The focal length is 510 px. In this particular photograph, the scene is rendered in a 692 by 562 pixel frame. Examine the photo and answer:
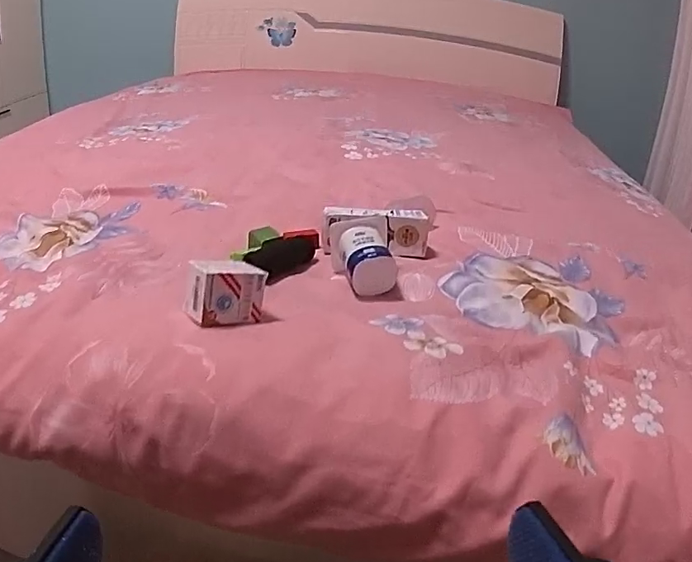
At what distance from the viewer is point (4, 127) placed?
7.117 feet

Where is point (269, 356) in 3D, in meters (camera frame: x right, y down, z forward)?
(-0.057, 0.056, 0.372)

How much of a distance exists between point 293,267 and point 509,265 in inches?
10.20

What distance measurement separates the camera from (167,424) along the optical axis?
0.33m

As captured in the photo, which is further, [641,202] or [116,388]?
[641,202]

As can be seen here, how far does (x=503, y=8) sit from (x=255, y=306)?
85.18 inches

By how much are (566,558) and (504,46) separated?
2.37 m

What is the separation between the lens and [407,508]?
312mm

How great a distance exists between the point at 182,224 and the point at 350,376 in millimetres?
378

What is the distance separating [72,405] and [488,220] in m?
0.60

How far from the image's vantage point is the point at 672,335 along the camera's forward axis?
517mm

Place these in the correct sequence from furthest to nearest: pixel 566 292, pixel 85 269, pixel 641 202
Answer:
pixel 641 202 > pixel 566 292 > pixel 85 269

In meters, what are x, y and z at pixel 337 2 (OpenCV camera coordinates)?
(-0.013, -1.288, 2.072)

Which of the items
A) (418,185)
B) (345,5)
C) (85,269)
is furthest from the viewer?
(345,5)

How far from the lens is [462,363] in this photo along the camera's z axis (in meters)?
0.39

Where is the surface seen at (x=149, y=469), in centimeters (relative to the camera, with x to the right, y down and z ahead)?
(-14.4, 13.6, 33.4)

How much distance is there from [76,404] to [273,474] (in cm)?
16.2

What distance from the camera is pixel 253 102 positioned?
1.52 m

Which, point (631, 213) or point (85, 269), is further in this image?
point (631, 213)

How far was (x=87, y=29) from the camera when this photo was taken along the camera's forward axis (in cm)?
227.1

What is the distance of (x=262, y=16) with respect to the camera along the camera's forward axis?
2.13m

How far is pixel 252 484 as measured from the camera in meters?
0.33
